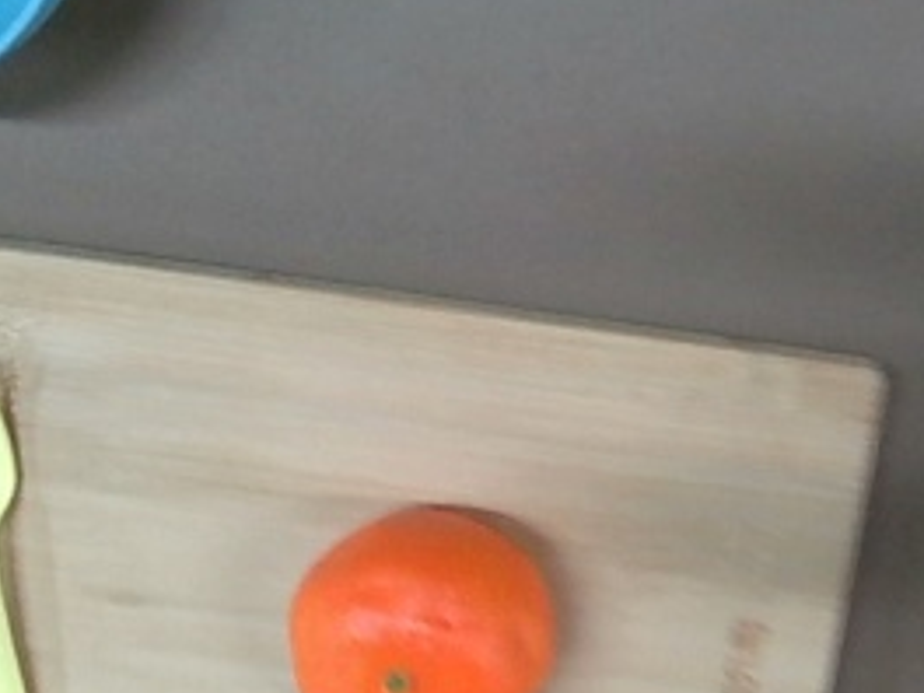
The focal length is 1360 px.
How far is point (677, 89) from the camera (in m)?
0.388
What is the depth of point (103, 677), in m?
0.441
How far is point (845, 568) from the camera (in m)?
0.412
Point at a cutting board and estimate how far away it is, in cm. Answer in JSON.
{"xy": [211, 418], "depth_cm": 41.2}
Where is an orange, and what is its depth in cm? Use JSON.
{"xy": [421, 624], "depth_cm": 36.8}
